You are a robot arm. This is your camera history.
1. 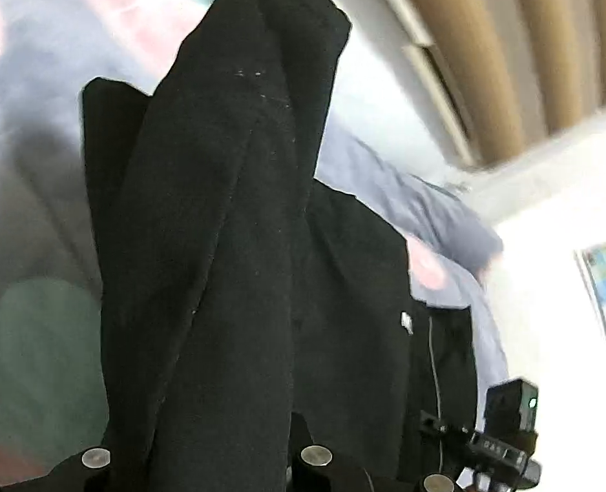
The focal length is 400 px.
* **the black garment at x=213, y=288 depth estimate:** 0.093 meters
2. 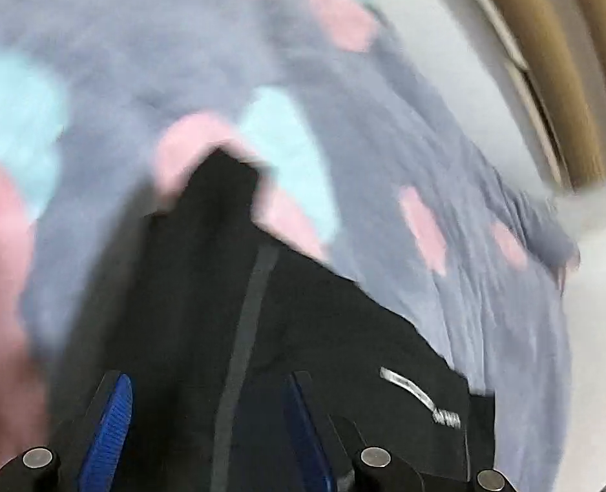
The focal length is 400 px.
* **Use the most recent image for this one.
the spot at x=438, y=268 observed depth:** 0.629 meters
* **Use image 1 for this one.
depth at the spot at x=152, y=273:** 0.091 meters
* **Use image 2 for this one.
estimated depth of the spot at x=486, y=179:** 0.946 meters
